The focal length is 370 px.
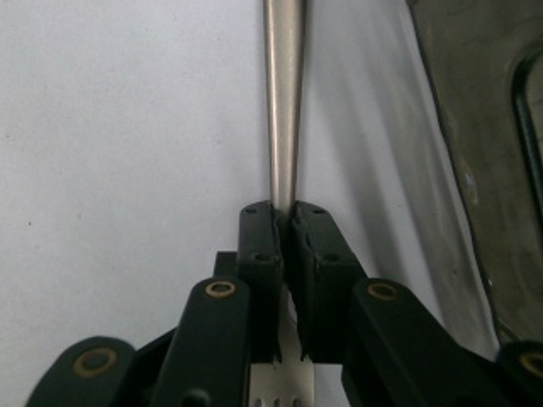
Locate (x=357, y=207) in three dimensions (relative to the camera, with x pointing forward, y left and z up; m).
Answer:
(0.110, -0.025, -0.001)

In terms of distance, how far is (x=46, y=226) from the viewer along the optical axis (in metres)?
0.101

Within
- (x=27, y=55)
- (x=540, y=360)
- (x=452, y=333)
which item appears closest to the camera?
(x=540, y=360)

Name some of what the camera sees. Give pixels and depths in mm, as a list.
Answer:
- metal fork (284, 102): 92 mm

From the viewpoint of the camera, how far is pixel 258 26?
0.095 meters

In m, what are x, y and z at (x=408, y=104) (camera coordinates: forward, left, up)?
(0.106, -0.038, 0.028)

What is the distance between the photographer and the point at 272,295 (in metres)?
0.073

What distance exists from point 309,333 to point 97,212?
0.220 ft

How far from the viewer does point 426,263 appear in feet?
0.376

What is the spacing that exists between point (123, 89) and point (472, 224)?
105mm

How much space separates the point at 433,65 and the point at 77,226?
107mm

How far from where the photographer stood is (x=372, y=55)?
4.03 inches

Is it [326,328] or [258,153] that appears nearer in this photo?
[326,328]

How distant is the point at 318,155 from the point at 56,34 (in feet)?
0.253

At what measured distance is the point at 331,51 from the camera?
10.1 cm

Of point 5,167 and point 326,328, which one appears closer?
point 326,328

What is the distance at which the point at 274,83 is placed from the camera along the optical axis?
3.62 inches

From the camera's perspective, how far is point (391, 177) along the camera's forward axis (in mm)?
109
